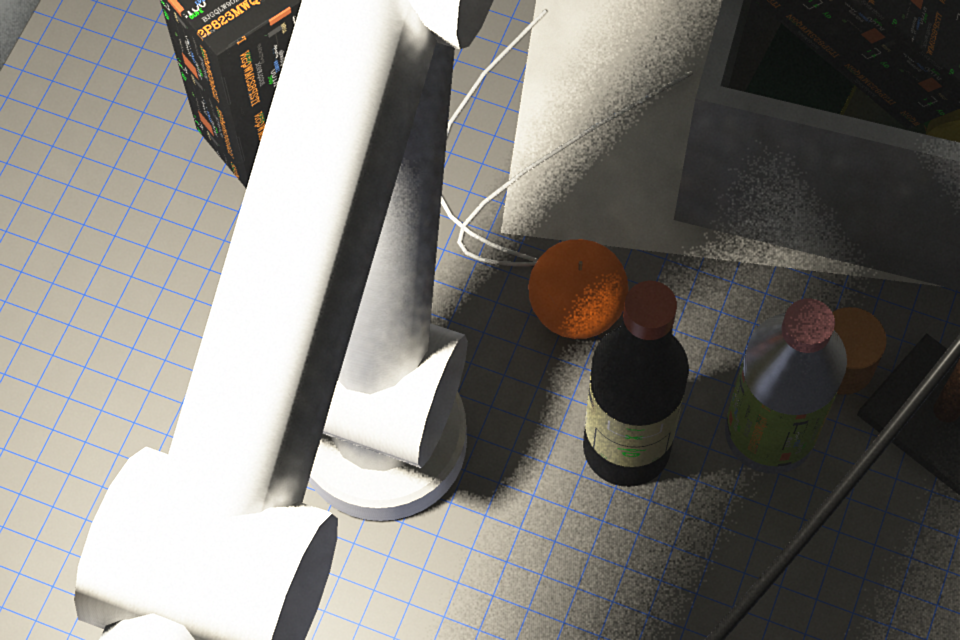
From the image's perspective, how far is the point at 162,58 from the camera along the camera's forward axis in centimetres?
145.3

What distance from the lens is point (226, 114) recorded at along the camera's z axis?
4.300ft

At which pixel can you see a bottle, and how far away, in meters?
[636,390], 1.171 meters

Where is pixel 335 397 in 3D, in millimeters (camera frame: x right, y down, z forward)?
(-88, 47, 1182)

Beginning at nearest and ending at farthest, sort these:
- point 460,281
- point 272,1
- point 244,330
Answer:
1. point 244,330
2. point 272,1
3. point 460,281

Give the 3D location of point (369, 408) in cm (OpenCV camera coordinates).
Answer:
(-6.7, 5.4, 117.9)

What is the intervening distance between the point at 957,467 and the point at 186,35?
1.921 ft

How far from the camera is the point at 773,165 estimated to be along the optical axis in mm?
1285

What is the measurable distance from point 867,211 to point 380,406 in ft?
1.207

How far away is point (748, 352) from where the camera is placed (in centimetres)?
121.0

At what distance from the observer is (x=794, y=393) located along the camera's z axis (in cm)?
119.2

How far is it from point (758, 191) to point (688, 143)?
67 mm

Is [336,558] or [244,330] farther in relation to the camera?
[336,558]

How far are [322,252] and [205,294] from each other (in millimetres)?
499

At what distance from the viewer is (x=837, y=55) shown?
1.285 m

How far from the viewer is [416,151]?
100.8 cm

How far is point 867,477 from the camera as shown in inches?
51.67

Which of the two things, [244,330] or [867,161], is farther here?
[867,161]
